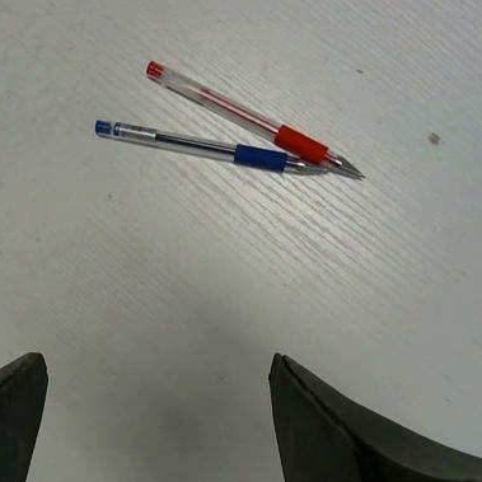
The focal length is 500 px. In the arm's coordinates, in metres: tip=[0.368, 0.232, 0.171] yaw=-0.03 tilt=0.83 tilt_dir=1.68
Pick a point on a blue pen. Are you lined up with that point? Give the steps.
Blue pen: pixel (204, 148)
Going straight down, the gripper lands at: (205, 321)
Gap right in the picture ≈ -0.001 m
Gap up in the picture ≈ 0.101 m
Picture right, in the arm's axes = (cos(yaw), sin(yaw)) = (cos(-0.03), sin(-0.03)) = (1.000, -0.030)
Picture up, in the arm's axes = (-sin(yaw), cos(yaw)) = (0.030, 1.000)
Move = gap right · picture right + gap up · picture up = -0.001 · (1.000, -0.030) + 0.101 · (0.030, 1.000) = (0.002, 0.101) m
Target = tip + move = (0.368, 0.232) + (0.002, 0.101) = (0.370, 0.333) m
Length of the move = √(0.002² + 0.101²) = 0.101 m
Lined up (within 0.02 m)? 0.101 ≥ 0.02, so no
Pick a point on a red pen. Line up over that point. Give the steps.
Red pen: pixel (247, 116)
Going straight down, the gripper lands at: (205, 321)
Gap right in the picture ≈ 0.024 m
Gap up in the picture ≈ 0.117 m
Picture right, in the arm's axes = (cos(yaw), sin(yaw)) = (cos(-0.03), sin(-0.03)) = (1.000, -0.030)
Picture up, in the arm's axes = (-sin(yaw), cos(yaw)) = (0.030, 1.000)
Move = gap right · picture right + gap up · picture up = 0.024 · (1.000, -0.030) + 0.117 · (0.030, 1.000) = (0.028, 0.116) m
Target = tip + move = (0.368, 0.232) + (0.028, 0.116) = (0.396, 0.348) m
Length of the move = √(0.028² + 0.116²) = 0.119 m
Lined up to begin with (within 0.02 m)? 0.119 ≥ 0.02, so no
